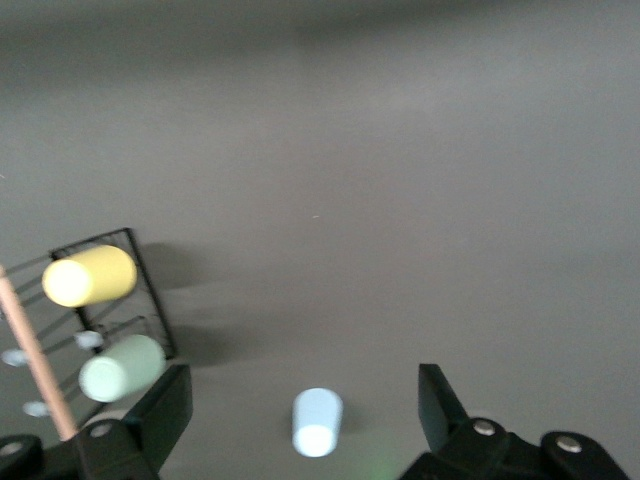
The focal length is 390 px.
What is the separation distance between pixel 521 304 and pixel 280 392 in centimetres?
41.9

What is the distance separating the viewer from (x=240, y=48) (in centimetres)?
52.9

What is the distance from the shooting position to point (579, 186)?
0.563 meters

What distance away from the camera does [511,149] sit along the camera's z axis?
55.3 cm

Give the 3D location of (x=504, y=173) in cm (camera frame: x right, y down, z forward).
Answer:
(26.5, -9.9, 56.1)

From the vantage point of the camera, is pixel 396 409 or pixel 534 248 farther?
pixel 396 409

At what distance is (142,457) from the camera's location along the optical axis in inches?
3.45

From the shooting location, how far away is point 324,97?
0.542 m

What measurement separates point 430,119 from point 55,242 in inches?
23.65

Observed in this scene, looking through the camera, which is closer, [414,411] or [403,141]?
[403,141]

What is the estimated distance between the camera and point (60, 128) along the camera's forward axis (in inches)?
22.07

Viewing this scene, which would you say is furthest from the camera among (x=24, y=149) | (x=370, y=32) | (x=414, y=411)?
(x=414, y=411)

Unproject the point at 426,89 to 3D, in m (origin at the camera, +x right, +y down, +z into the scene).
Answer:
(0.144, -0.212, 0.536)

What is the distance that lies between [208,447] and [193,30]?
676 mm

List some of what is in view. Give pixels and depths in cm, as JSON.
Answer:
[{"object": "holder", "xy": [141, 264], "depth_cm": 60.7}, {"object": "blue cup", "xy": [317, 423], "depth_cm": 57.5}]

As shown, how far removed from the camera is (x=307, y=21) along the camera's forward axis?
20.46 inches

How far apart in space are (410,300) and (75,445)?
551 millimetres

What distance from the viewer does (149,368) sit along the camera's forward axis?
0.532 meters
